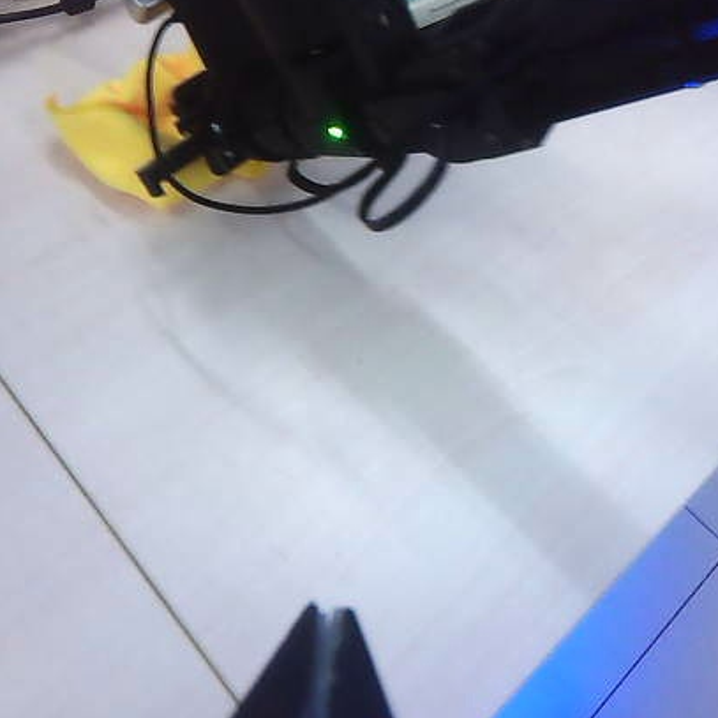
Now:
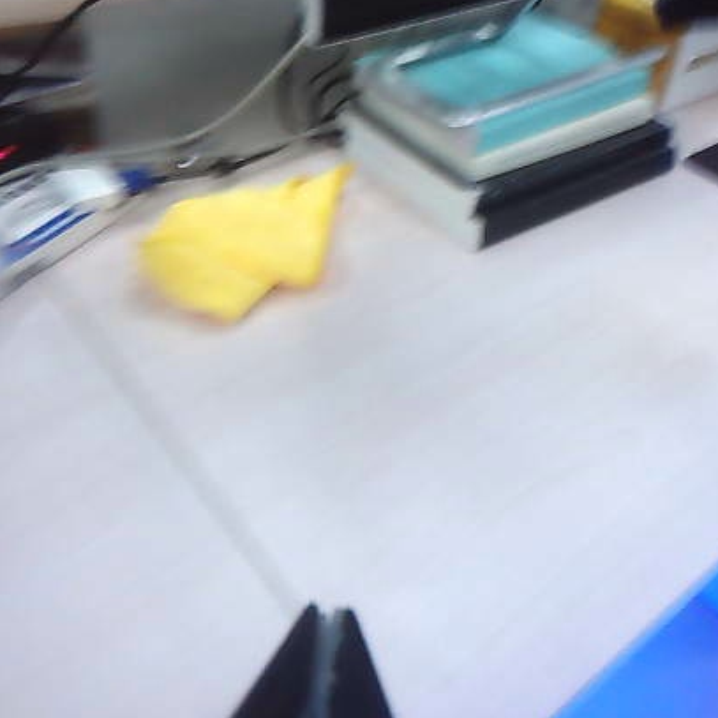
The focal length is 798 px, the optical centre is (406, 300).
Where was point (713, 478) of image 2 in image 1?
[660, 428]
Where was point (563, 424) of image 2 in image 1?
[499, 364]
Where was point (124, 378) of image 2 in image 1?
out of view
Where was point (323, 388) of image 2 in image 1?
[216, 325]
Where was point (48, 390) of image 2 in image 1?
out of view
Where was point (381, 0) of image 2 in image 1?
out of view
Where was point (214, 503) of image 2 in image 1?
[82, 492]
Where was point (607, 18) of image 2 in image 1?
out of view
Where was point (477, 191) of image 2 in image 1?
hidden
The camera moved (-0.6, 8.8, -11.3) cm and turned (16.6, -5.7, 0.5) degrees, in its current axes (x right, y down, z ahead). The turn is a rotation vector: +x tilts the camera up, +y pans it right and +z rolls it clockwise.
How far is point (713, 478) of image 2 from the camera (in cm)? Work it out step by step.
In image 1: (660, 428)
Lens distortion: small
Corrected for the turn = (660, 428) rotated by (-16.6, 5.7, -0.5) degrees = (784, 692)
Parallax in y = 692 - 478 = 214 px
Pixels from centre = 692 - 300 = 392 px
Depth = (focal length * move down - pixels from centre * move ahead) / parallax = (798 * 8.8 - 392 * (-11.3)) / 214 = (7022.4 - (-4429.6)) / 214 = 11452 / 214 = 53.5 cm
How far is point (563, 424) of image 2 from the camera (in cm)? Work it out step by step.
In image 1: (499, 364)
Lens distortion: small
Corrected for the turn = (499, 364) rotated by (-16.6, 5.7, -0.5) degrees = (592, 612)
Parallax in y = 612 - 424 = 188 px
Pixels from centre = 612 - 300 = 312 px
Depth = (focal length * move down - pixels from centre * move ahead) / parallax = (798 * 8.8 - 312 * (-11.3)) / 188 = (7022.4 - (-3525.6)) / 188 = 10548 / 188 = 56.1 cm
